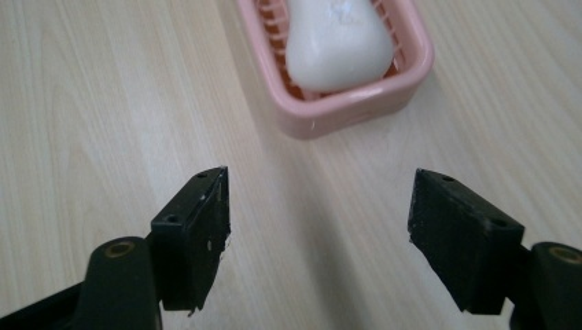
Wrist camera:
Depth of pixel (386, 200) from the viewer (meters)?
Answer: 0.167 meters.
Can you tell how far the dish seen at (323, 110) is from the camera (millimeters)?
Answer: 142 millimeters.
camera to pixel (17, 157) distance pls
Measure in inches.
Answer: 6.9 inches.
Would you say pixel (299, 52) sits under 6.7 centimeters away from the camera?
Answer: No.
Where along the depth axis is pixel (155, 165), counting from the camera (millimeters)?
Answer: 173 millimeters.
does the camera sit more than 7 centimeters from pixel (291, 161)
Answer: Yes.
